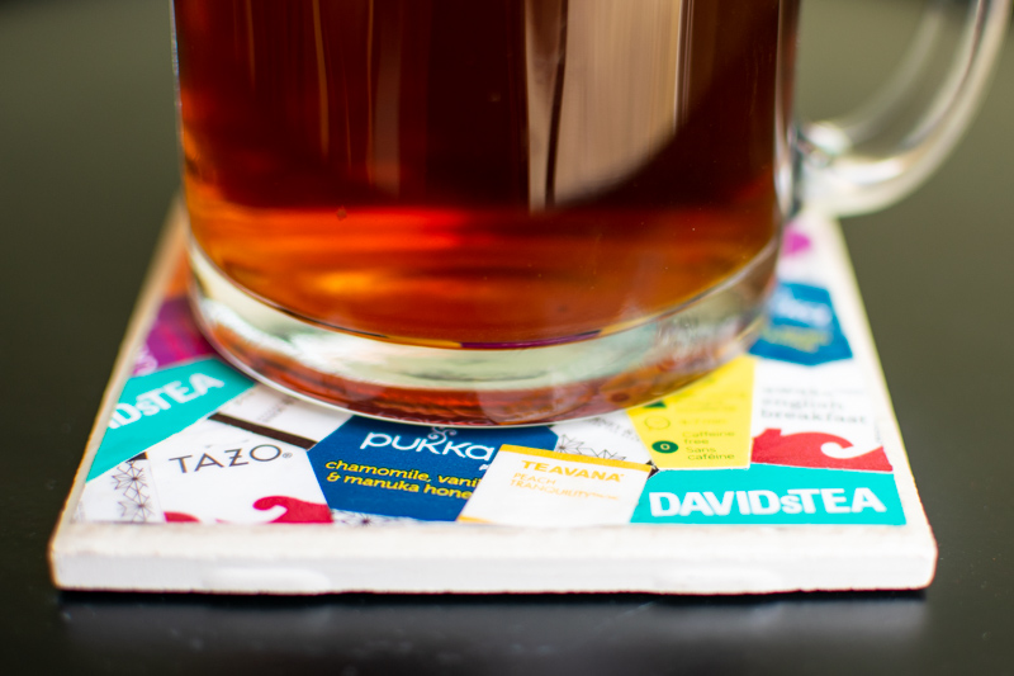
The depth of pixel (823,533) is 0.188 m.
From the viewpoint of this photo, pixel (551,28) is 0.190 m away.
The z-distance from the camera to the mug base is 0.206 m.
